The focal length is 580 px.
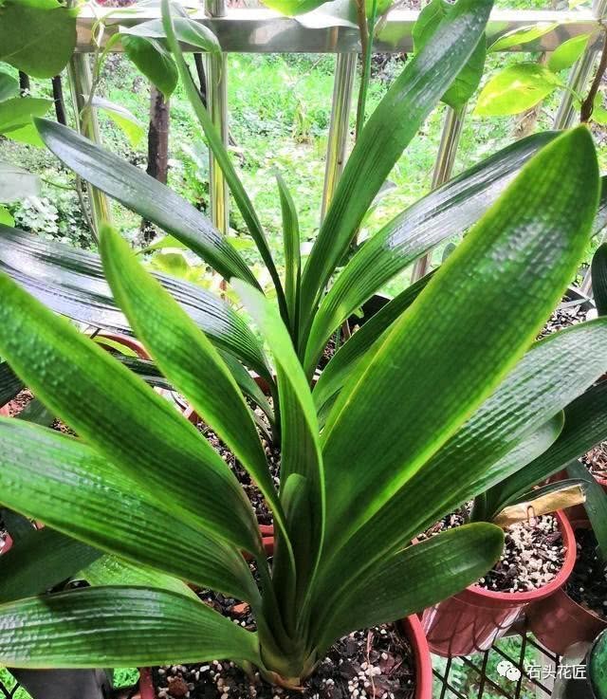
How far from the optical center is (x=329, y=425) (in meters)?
0.42

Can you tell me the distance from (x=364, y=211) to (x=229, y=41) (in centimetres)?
46

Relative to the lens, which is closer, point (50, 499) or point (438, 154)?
point (50, 499)

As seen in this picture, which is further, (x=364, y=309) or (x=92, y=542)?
(x=364, y=309)

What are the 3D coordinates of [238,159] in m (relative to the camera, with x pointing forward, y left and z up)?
(1.27, 0.14, 0.42)

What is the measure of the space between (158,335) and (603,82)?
1.18m

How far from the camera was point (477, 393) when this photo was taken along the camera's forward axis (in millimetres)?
294

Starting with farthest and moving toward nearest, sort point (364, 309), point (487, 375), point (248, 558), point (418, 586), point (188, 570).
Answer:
1. point (364, 309)
2. point (248, 558)
3. point (418, 586)
4. point (188, 570)
5. point (487, 375)

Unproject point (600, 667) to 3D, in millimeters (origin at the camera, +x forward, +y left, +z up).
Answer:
(651, -336, -359)

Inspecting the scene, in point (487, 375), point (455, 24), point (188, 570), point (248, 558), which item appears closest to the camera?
point (487, 375)

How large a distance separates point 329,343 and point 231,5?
2.08 feet

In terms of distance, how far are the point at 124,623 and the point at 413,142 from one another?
117cm

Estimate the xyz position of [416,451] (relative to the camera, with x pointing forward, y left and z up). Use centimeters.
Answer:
(31, -6, -6)

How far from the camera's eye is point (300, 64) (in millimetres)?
1037

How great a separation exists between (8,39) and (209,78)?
315mm

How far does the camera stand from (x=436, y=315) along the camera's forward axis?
30cm

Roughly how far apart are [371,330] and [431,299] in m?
0.35

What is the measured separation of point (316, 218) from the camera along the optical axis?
144 cm

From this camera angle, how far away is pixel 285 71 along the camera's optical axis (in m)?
1.05

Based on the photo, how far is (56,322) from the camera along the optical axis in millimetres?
304

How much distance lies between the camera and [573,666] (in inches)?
28.7

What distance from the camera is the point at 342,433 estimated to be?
1.19ft

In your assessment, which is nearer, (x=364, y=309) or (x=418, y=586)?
(x=418, y=586)
